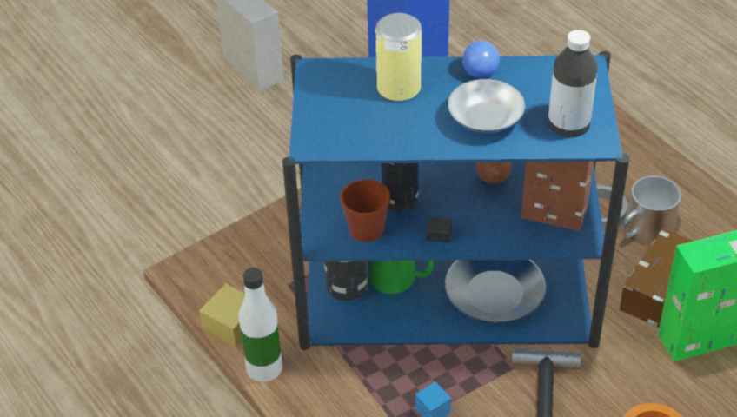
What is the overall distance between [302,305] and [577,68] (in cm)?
60.3

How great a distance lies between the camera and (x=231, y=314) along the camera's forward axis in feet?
7.39

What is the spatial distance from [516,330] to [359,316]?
26.7 centimetres

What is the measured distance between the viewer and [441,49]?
3872 mm

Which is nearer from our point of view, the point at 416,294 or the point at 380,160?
the point at 380,160

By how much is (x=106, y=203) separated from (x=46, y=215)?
17.0 cm

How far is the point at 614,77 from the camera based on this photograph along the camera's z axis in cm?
417.6

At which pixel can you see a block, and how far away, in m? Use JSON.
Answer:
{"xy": [439, 229], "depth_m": 2.111}

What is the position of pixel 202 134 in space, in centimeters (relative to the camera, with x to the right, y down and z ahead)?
(-49.8, -22.2, 403.6)

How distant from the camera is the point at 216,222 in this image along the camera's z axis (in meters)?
3.78

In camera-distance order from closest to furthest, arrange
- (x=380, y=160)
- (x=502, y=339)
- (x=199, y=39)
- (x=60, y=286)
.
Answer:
1. (x=380, y=160)
2. (x=502, y=339)
3. (x=60, y=286)
4. (x=199, y=39)

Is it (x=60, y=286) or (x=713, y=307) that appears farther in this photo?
(x=60, y=286)

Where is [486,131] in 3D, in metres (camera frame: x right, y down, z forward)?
(0.171, -0.111, 1.954)

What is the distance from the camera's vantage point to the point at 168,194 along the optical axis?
3863mm

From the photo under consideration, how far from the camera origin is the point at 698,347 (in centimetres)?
221.5

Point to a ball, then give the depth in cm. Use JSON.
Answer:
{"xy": [481, 59], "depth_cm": 203.2}

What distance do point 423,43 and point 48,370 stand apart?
53.61 inches

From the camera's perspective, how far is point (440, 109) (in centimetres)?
202.6

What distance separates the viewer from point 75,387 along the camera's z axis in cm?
339.1
